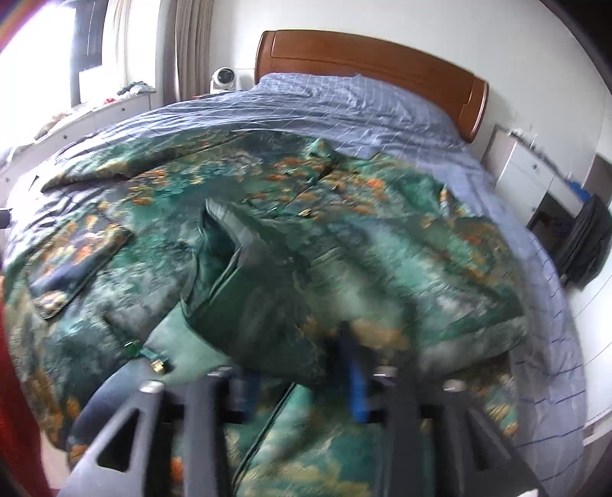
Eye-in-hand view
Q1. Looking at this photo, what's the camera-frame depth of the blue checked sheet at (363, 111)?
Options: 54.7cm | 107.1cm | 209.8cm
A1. 107.1cm

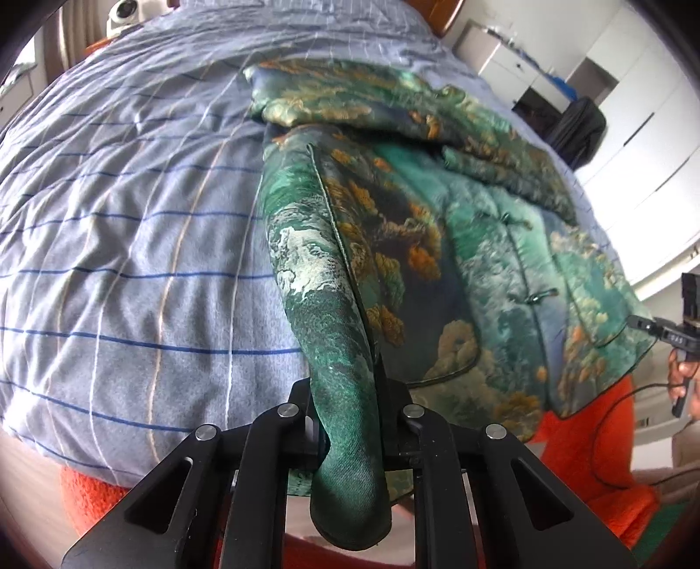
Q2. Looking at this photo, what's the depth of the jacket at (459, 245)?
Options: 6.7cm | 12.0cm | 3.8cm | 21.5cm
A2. 21.5cm

